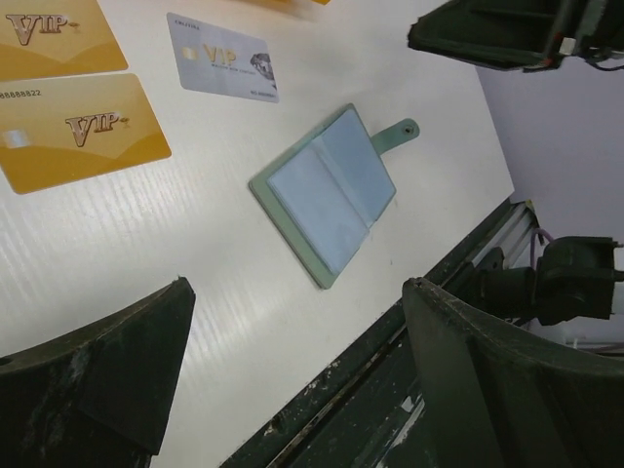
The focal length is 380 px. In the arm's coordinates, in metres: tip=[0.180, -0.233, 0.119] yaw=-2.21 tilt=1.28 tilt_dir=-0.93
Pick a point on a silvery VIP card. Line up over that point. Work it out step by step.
Silvery VIP card: pixel (219, 60)
Where the gripper would land: (179, 308)
Gap right in the picture ≈ 0.010 m
Gap up in the picture ≈ 0.179 m
Picture right, in the arm's axes = (cos(yaw), sin(yaw)) = (cos(-2.21), sin(-2.21)) = (-0.597, -0.803)
Picture up, in the arm's axes = (-sin(yaw), cos(yaw)) = (0.803, -0.597)
Move = gap right * picture right + gap up * picture up = 0.010 * (-0.597, -0.803) + 0.179 * (0.803, -0.597) = (0.138, -0.115) m
New position = tip + move = (0.180, -0.233) + (0.138, -0.115) = (0.318, -0.348) m
Length of the move = sqrt(0.138^2 + (-0.115)^2) = 0.180 m
Lined up before the move (within 0.02 m)? 0.180 >= 0.02, so no
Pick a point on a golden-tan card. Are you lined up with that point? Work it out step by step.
Golden-tan card: pixel (72, 129)
Where the gripper would land: (179, 308)
Gap right in the picture ≈ -0.070 m
Gap up in the picture ≈ 0.089 m
Picture right, in the arm's axes = (cos(yaw), sin(yaw)) = (cos(-2.21), sin(-2.21)) = (-0.597, -0.803)
Picture up, in the arm's axes = (-sin(yaw), cos(yaw)) = (0.803, -0.597)
Move = gap right * picture right + gap up * picture up = -0.070 * (-0.597, -0.803) + 0.089 * (0.803, -0.597) = (0.113, 0.003) m
New position = tip + move = (0.180, -0.233) + (0.113, 0.003) = (0.293, -0.230) m
Length of the move = sqrt(0.113^2 + 0.003^2) = 0.113 m
Lined up (within 0.02 m)? 0.113 >= 0.02, so no
